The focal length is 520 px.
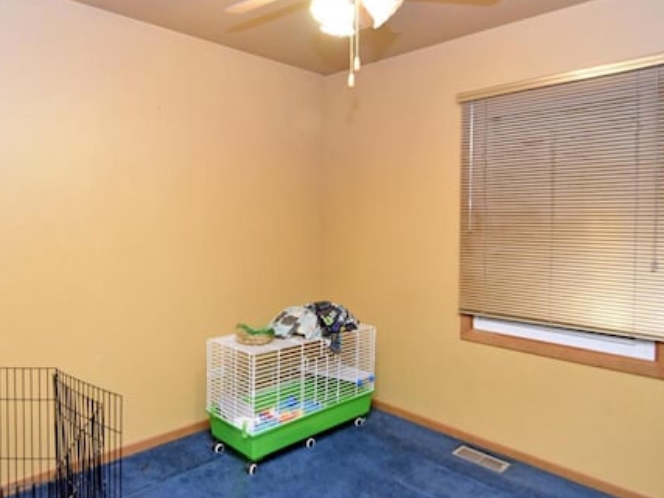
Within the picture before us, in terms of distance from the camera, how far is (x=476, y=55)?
3.28m

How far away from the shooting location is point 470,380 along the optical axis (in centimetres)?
344

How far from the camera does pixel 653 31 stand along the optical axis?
8.73 ft

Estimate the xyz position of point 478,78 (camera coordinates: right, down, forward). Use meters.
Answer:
(0.91, -1.07, 3.29)

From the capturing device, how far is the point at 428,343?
3635mm

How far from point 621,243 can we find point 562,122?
2.38 ft

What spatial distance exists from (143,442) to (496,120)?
292 cm

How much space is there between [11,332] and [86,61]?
1.52 metres

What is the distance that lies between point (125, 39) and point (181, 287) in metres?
1.55

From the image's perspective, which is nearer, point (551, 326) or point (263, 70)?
point (551, 326)

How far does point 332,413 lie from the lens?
11.1 ft

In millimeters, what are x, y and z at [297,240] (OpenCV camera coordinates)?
(-277, -71, 4058)

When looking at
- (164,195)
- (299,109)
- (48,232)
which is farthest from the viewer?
(299,109)

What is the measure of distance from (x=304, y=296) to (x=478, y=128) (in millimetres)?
1814

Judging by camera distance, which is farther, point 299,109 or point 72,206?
point 299,109

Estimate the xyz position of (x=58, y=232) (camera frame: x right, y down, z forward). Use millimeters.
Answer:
(-1493, -89, 2706)

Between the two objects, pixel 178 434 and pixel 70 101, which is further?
pixel 178 434

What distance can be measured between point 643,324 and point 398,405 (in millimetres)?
1697

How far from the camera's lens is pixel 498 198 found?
3.24m

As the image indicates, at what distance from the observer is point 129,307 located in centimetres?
304

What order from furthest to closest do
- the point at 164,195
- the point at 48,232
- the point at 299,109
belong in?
the point at 299,109, the point at 164,195, the point at 48,232

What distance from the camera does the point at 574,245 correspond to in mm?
2961

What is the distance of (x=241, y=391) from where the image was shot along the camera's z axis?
310cm
